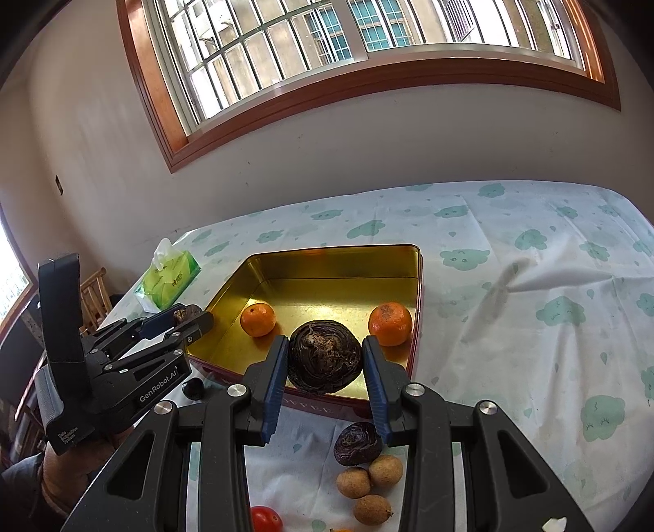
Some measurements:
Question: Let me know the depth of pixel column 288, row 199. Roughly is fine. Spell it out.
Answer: Twenty-nine inches.

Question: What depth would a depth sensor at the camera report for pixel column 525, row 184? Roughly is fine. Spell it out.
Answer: Fifteen inches.

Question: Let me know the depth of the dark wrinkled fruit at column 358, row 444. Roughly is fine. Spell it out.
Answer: Six inches.

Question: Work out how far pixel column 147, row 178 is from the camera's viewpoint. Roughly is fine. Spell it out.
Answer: Thirty-three inches.

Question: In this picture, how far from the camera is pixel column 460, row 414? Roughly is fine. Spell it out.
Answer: Three inches.

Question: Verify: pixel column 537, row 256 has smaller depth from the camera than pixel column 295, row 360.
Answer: No.

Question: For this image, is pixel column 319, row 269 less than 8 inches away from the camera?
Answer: No.

